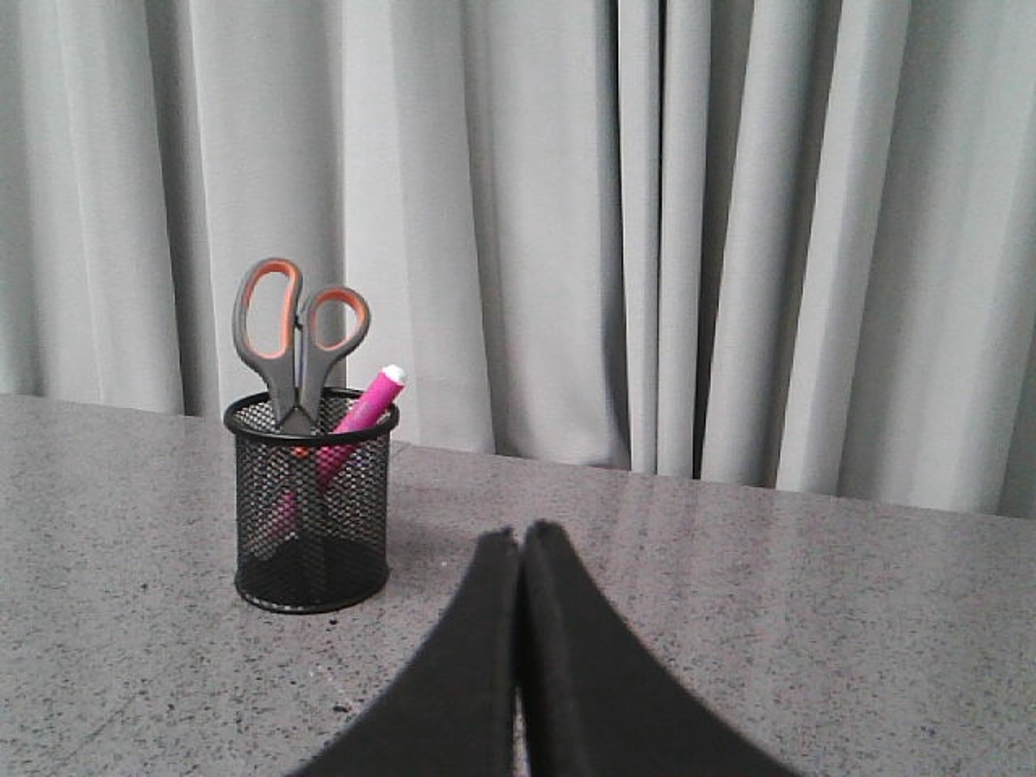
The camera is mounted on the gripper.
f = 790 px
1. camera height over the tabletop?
around 221 mm
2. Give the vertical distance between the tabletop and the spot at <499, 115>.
around 267 mm
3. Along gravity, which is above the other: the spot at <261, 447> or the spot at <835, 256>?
the spot at <835, 256>
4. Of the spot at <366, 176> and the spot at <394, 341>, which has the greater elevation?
the spot at <366, 176>
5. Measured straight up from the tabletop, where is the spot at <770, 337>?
around 106 mm
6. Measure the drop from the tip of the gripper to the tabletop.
around 162 mm
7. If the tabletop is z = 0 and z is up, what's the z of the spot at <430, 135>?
around 247 mm
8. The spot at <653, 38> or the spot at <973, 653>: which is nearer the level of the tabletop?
the spot at <973, 653>
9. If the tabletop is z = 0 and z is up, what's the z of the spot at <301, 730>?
around 0 mm
